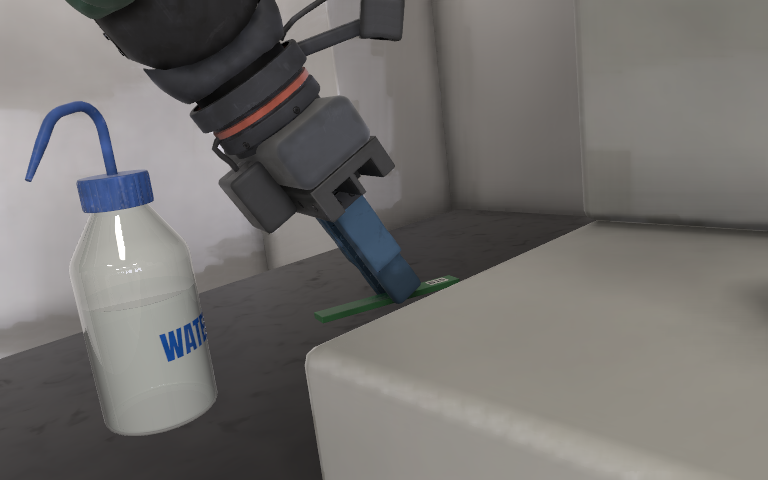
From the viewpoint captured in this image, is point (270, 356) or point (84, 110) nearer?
point (84, 110)

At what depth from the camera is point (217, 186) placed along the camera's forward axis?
99.5 centimetres

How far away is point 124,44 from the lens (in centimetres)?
30.5

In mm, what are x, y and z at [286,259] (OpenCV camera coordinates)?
(-157, 31, 1028)

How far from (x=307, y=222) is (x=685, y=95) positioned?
688mm

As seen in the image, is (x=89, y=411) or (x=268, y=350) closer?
(x=89, y=411)

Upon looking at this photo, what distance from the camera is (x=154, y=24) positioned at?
292 millimetres

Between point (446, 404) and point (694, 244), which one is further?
point (694, 244)

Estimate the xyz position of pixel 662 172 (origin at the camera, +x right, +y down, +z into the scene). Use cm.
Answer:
(15.3, -3.7, 35.1)

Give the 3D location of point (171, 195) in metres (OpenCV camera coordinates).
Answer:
(-0.314, -0.066, 0.944)

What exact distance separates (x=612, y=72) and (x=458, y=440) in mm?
248

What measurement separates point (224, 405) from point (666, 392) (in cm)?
32.1

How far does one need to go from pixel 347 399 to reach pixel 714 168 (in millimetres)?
230

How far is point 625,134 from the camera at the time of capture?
36.1cm

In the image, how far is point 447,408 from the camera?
0.20 metres

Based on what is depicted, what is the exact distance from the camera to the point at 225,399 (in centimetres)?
44.2

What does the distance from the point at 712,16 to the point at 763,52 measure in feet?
0.10

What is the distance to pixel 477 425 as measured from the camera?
0.617 feet

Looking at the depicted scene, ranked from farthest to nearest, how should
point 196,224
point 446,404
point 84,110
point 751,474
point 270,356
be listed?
1. point 196,224
2. point 270,356
3. point 84,110
4. point 446,404
5. point 751,474

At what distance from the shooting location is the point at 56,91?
824 millimetres

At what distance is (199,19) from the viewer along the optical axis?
0.975 ft

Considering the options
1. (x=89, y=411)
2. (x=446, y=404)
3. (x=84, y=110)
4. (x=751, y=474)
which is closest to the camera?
(x=751, y=474)

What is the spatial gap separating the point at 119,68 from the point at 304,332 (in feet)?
1.77
